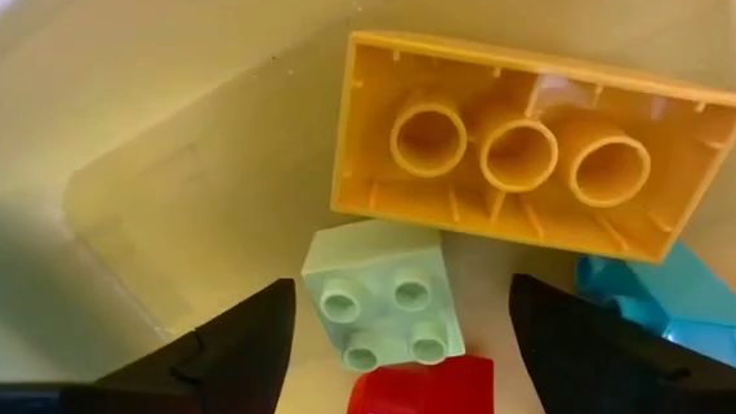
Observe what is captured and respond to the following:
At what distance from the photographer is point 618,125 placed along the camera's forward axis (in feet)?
0.251

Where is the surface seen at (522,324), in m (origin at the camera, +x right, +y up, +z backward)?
(0.037, -0.028, -0.098)

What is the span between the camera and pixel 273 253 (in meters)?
0.117

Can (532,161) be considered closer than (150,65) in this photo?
Yes

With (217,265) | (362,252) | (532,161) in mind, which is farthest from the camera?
(217,265)

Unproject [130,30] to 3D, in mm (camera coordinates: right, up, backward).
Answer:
(-53, 39, -93)

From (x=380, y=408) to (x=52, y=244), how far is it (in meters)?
0.108

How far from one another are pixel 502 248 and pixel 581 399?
41 millimetres

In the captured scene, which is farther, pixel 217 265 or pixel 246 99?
pixel 217 265

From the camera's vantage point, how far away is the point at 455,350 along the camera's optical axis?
0.329ft

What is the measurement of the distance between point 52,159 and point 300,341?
87 mm

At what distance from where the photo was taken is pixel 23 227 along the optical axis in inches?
4.76

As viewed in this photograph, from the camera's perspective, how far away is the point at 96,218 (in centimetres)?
11.8

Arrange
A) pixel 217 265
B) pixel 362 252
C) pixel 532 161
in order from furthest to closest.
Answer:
pixel 217 265, pixel 362 252, pixel 532 161

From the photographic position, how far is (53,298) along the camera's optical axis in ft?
0.407

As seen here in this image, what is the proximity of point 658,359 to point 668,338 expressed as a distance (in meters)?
0.016

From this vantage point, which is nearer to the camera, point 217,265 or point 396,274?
point 396,274

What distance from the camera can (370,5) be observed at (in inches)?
3.39

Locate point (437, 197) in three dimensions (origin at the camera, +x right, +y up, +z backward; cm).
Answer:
(1.4, 0.2, -8.3)

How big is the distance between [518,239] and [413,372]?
6.1 cm

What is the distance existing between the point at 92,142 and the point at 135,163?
0.039 ft

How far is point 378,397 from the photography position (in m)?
0.115

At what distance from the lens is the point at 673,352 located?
0.065 metres
